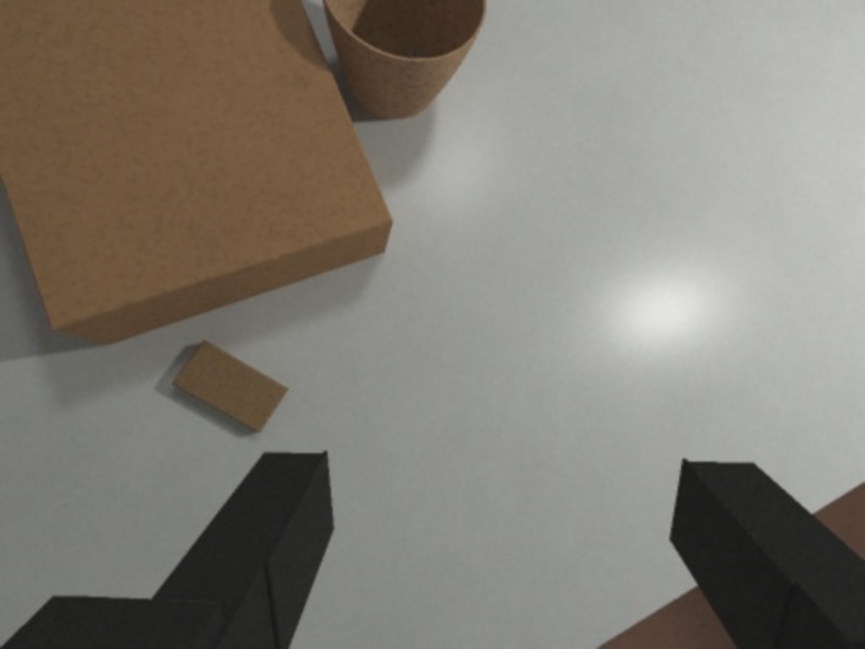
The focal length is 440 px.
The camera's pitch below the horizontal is 75°.
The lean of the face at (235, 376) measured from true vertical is 90°.
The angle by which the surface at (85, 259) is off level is 0°.
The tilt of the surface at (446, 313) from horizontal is 0°.
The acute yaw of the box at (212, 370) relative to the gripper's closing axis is 29°.
